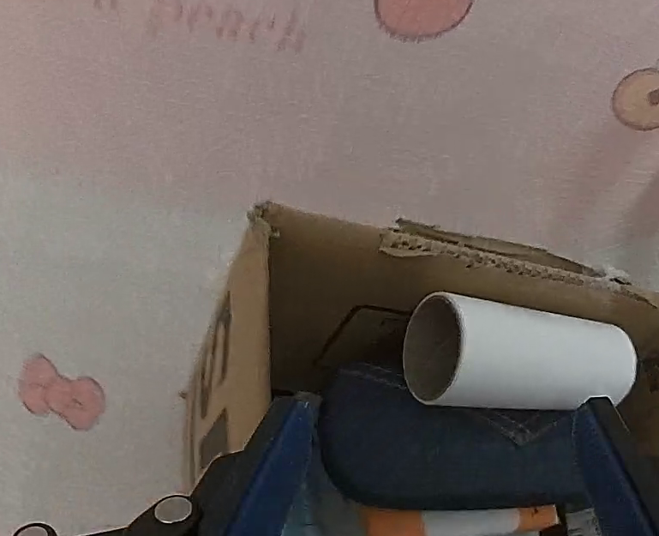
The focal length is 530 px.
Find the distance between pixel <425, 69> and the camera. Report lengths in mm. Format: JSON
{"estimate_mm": 353}
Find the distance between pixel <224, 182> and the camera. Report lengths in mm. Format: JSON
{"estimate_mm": 380}
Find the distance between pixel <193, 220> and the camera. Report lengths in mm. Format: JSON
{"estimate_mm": 374}
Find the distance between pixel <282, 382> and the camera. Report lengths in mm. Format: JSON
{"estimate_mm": 259}
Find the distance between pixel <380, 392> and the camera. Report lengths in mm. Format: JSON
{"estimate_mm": 200}
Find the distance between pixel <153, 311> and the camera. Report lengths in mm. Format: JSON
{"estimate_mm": 333}
